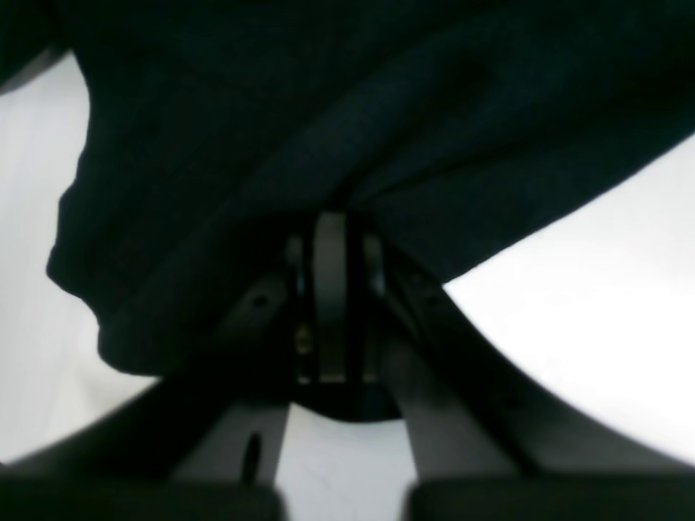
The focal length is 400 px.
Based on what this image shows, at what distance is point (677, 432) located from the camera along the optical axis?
0.486ft

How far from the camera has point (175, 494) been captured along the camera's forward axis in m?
0.039

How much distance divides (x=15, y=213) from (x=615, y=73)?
273 mm

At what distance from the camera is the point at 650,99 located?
0.441 ft

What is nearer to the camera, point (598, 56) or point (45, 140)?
point (598, 56)

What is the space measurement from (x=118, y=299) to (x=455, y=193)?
0.148 m

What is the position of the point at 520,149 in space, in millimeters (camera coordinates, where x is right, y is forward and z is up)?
(58, 134, 38)

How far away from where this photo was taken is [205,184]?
0.545 feet

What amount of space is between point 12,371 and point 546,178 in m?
0.264

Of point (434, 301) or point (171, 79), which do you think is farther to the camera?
point (171, 79)

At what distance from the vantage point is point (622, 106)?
136 mm

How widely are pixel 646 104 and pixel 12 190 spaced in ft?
0.935

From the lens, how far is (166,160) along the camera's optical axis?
0.168m

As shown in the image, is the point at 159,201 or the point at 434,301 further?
the point at 159,201

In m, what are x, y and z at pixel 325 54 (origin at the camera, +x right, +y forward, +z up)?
(-0.008, 0.148, 0.077)

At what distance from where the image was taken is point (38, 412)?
0.642 ft

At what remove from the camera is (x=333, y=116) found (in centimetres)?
14.2
